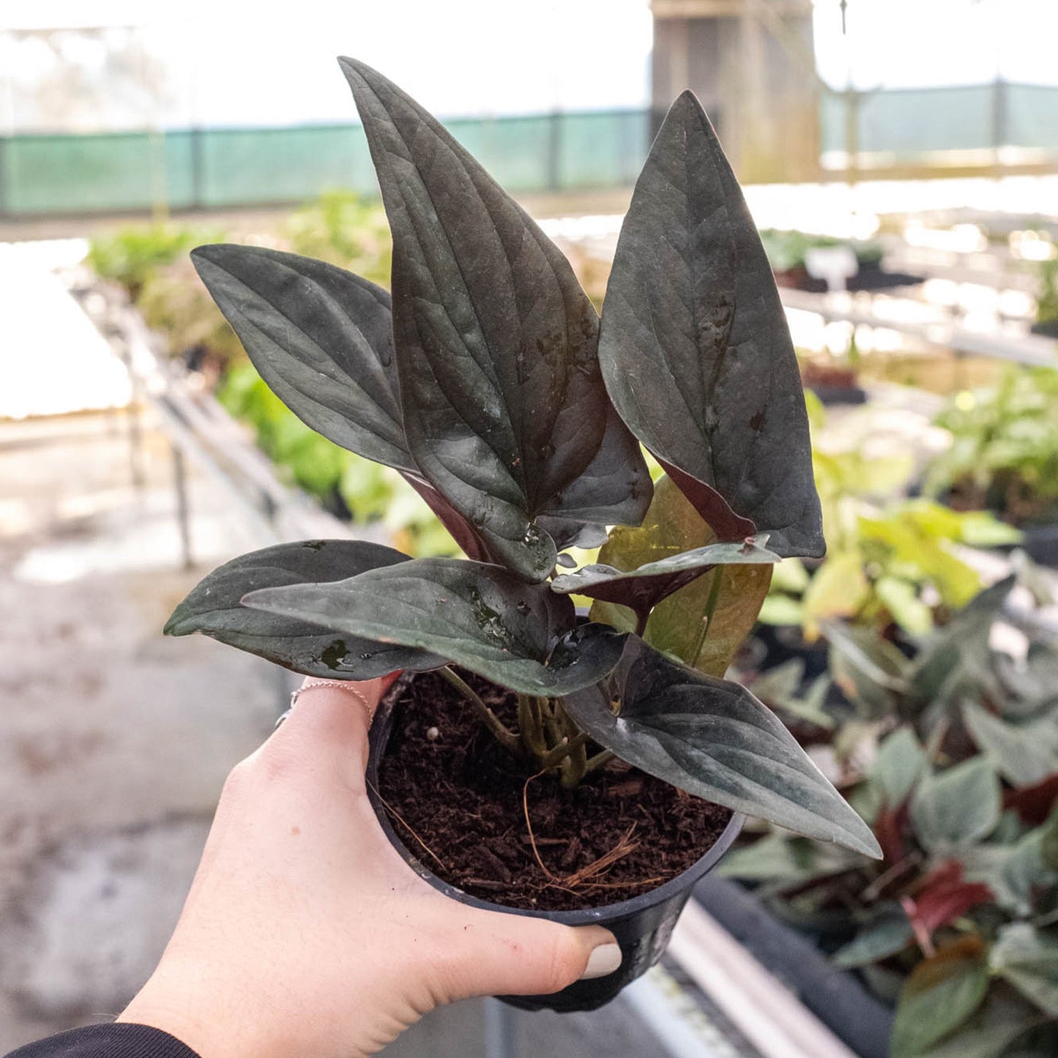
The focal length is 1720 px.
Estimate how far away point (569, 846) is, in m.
0.48
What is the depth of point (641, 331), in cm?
43.0
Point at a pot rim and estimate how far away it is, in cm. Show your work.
Location: (554, 917)
Opposite edges: (370, 783), (678, 894)
Apparent span = sqrt((678 - 370)^2 + (894 - 783)^2) = 327 px
Physical span: about 9.0 cm
Distance = focal length * physical span / apparent span = 1720 * 9.0 / 327 = 47.3 cm
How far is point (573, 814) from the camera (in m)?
0.49
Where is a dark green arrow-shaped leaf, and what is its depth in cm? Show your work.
Location: (489, 343)
Opposite edges: (362, 64), (553, 567)
Apparent span = sqrt((553 - 362)^2 + (567 - 64)^2) = 538 px
Physical span: about 13.1 cm
Distance = focal length * physical span / apparent span = 1720 * 13.1 / 538 = 41.9 cm
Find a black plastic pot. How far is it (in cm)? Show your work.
Location: (621, 918)
Opposite edges: (367, 775), (662, 950)
Apparent span = sqrt((662 - 367)^2 + (950 - 775)^2) = 343 px
Physical span: about 9.7 cm
Distance = focal length * physical span / apparent span = 1720 * 9.7 / 343 = 48.6 cm
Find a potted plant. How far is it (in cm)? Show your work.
Location: (541, 497)
Opposite edges: (375, 72), (636, 974)
Apparent span = sqrt((636 - 375)^2 + (974 - 72)^2) = 939 px
Physical span: about 23.6 cm
Distance = focal length * physical span / apparent span = 1720 * 23.6 / 939 = 43.2 cm
